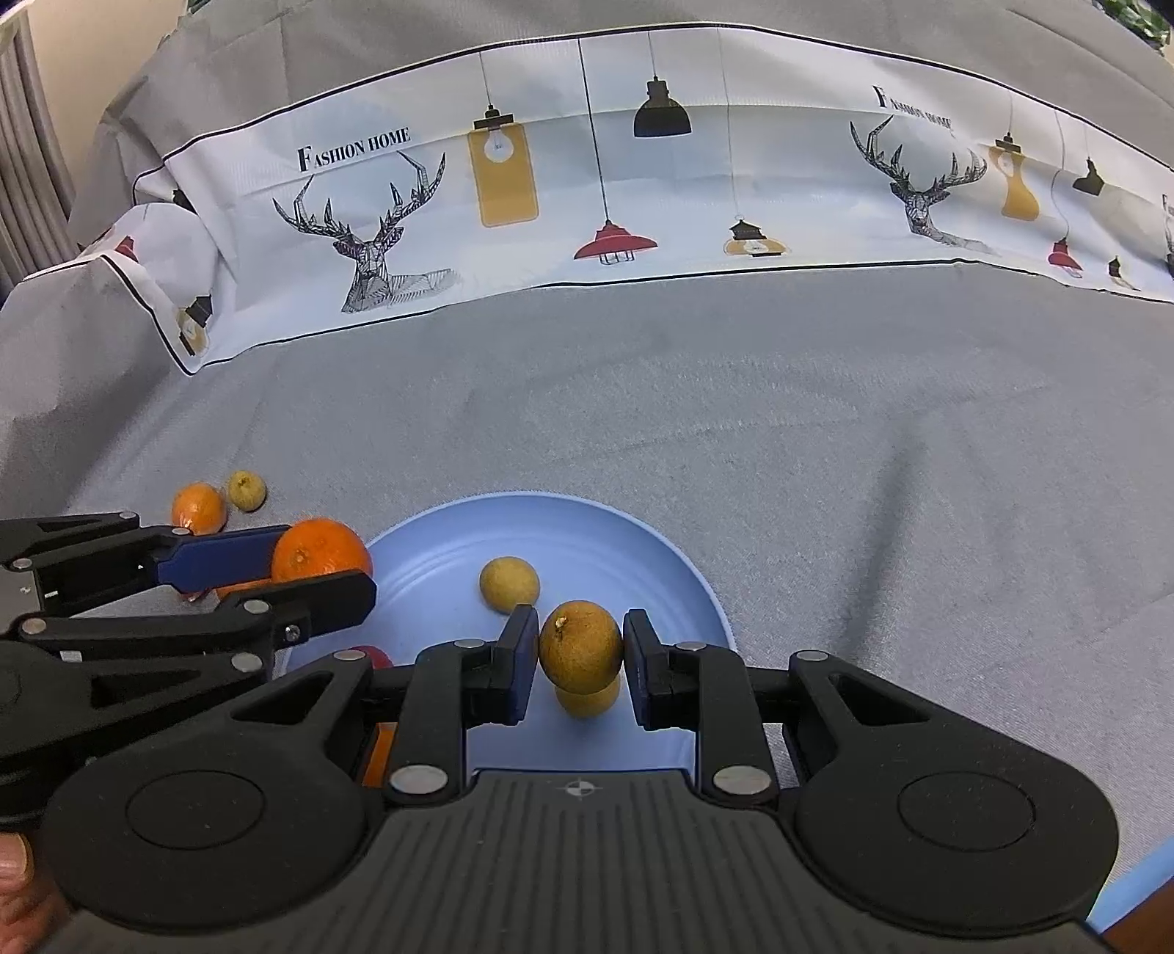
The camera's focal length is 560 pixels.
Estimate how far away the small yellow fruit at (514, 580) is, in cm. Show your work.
Actual span ≈ 2.8 cm
Edges: (482, 594), (535, 572)
Apparent span = √((535 − 482)² + (594 − 572)²) = 57 px
Distance from the camera = focal length × actual span / apparent span = 560 × 2.8 / 57 = 27.5 cm
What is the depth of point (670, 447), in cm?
32.6
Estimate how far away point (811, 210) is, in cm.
50.1
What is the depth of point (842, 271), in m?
0.449
